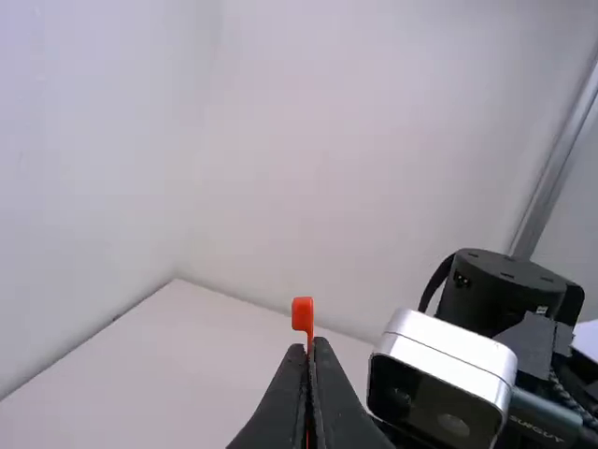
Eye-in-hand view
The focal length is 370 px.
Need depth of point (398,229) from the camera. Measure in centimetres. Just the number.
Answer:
88.1
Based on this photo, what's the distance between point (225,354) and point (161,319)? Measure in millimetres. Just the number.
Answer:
171
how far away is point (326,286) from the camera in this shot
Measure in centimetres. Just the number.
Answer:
93.7
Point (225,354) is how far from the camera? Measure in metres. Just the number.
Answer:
0.737
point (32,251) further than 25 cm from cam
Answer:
Yep
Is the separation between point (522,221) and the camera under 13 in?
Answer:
Nope
